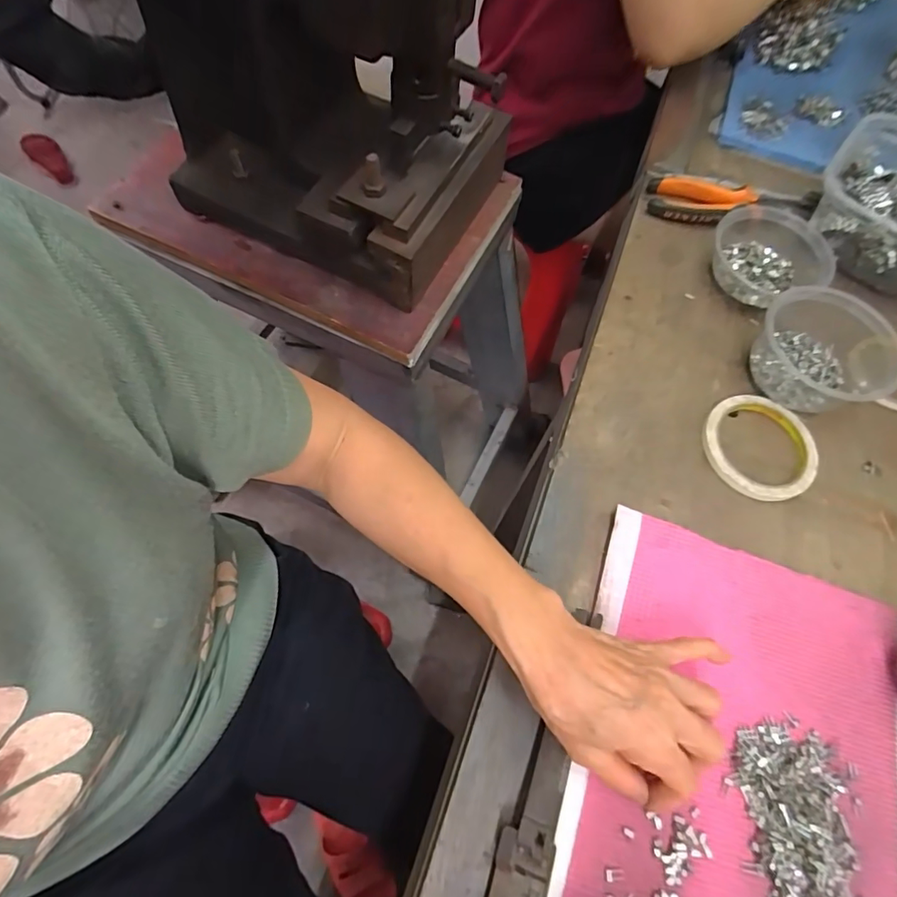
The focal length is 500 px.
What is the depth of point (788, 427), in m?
0.442
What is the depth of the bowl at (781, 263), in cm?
51.9
